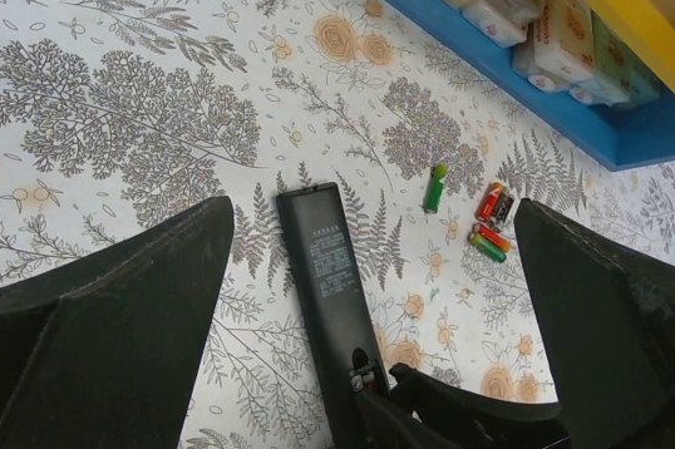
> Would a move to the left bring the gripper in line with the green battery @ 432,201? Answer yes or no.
No
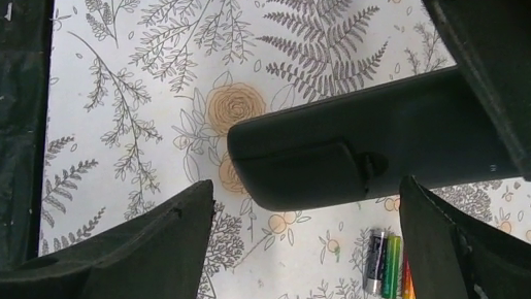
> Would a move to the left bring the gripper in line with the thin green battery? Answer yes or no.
No
